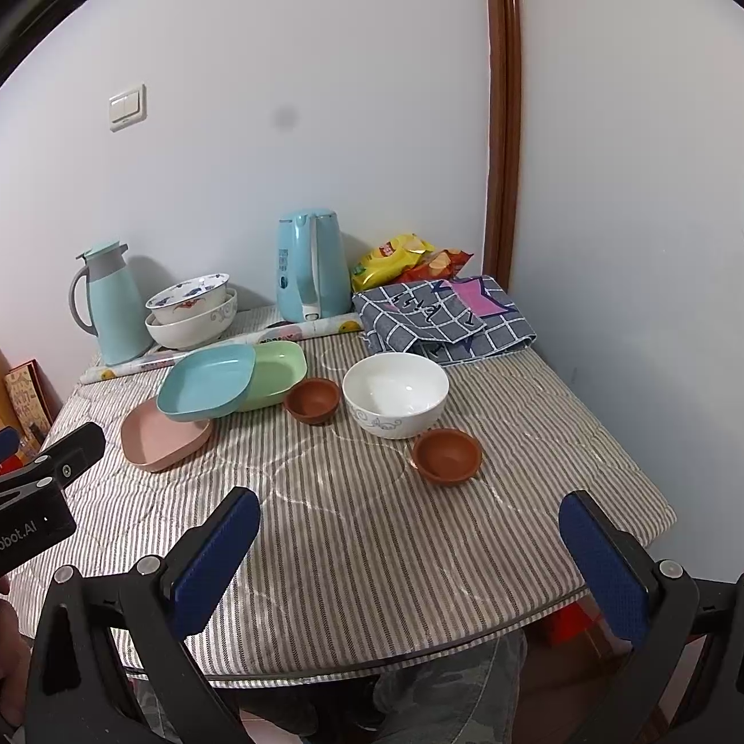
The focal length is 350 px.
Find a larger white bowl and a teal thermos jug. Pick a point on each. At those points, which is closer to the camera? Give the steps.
Larger white bowl: at (395, 394), depth ≈ 44.6 cm
Teal thermos jug: at (118, 313), depth ≈ 49.5 cm
Depths: 44.6 < 49.5
Closer: larger white bowl
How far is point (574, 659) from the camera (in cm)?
69.7
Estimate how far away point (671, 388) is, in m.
0.419
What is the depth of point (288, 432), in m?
0.419
